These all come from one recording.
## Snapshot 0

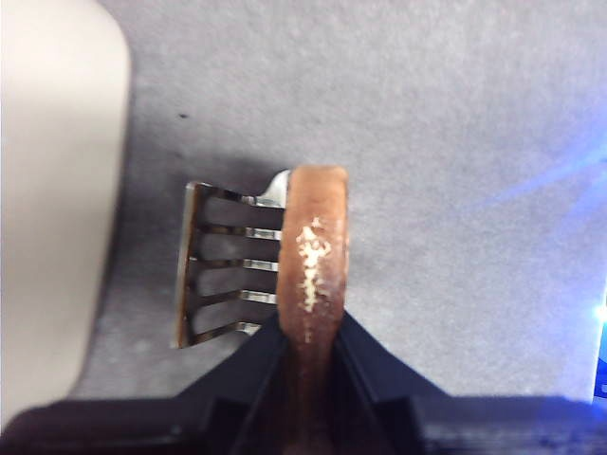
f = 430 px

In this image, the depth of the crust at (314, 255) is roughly 0.109 meters.
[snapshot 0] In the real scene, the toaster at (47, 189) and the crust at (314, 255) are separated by 0.154 meters, point to point.
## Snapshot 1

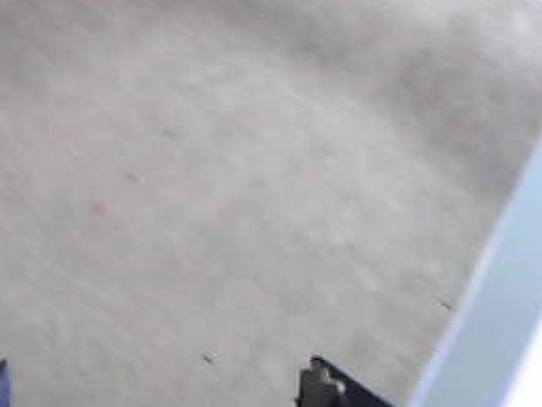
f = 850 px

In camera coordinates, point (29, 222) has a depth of 0.574 meters.
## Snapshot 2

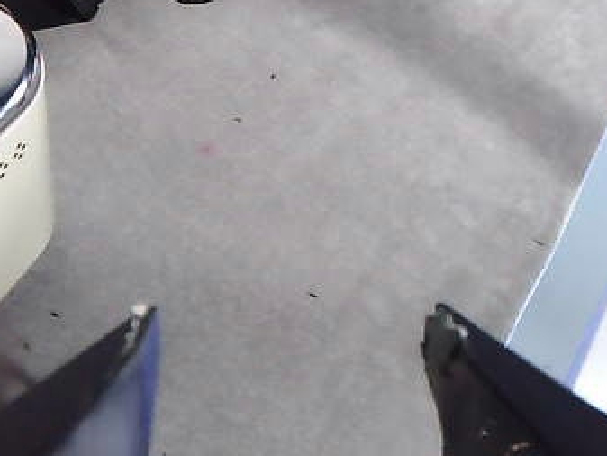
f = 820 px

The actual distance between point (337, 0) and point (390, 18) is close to 0.048 meters.
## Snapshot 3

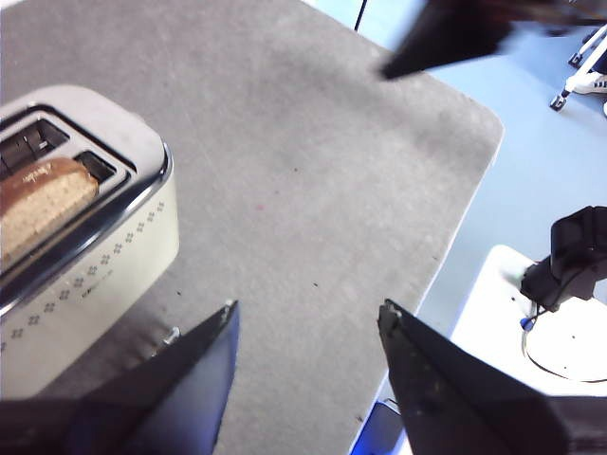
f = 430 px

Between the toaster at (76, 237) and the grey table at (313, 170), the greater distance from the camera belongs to the grey table.
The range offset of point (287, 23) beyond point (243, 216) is 0.250 meters.
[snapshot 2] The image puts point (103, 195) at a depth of 0.563 meters.
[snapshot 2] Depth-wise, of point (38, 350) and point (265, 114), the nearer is point (38, 350).
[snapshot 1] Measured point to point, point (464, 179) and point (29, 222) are 0.343 meters apart.
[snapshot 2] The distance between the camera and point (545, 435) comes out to 0.091 meters.
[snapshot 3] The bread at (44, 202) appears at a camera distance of 0.299 meters.
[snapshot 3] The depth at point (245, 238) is 0.568 meters.
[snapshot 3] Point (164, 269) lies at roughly 0.497 meters from the camera.
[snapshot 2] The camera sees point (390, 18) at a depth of 0.699 meters.
